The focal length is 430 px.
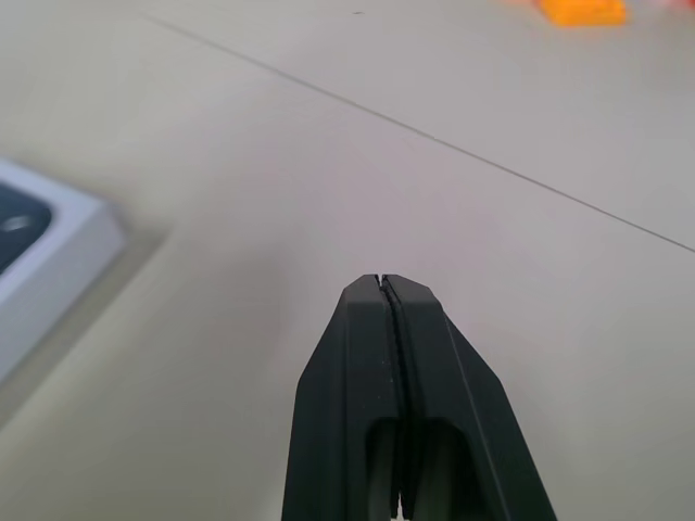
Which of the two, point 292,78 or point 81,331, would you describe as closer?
point 81,331

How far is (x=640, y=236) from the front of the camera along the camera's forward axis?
207 millimetres

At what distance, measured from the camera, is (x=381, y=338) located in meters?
0.069

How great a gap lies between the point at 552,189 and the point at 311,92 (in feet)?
0.485

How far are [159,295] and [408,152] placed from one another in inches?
5.72

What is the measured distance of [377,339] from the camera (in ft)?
0.227

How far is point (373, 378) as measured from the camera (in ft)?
0.208

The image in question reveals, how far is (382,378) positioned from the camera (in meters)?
0.063

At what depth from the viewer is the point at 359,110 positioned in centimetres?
25.0

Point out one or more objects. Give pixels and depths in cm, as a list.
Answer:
- lid [43, 254]: 16.8 cm

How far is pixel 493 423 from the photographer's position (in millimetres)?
60

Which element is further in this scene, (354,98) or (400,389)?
(354,98)

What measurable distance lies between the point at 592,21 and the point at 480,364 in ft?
1.225

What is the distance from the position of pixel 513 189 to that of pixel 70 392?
21.3 centimetres

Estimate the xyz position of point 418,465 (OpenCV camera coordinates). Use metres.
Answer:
(0.011, 0.030, 0.062)

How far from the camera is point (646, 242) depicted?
0.205 m

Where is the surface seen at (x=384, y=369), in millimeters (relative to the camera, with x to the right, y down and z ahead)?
(6, 17, 64)

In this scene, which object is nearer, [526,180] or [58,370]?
[58,370]
